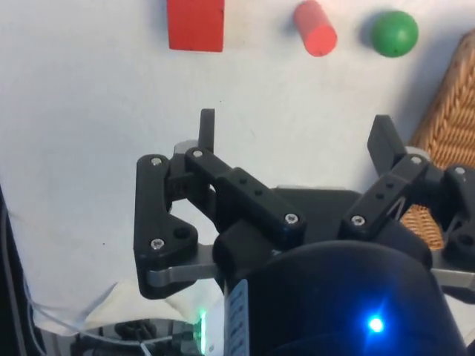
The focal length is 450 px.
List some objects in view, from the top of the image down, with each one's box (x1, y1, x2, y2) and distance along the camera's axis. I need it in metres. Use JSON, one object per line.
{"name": "red cylinder", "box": [294, 0, 337, 56], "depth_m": 0.393}
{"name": "red cube", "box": [167, 0, 224, 52], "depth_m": 0.392}
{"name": "green ball", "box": [371, 11, 419, 57], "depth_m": 0.417}
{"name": "brown wicker basket", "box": [402, 30, 475, 249], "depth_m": 0.525}

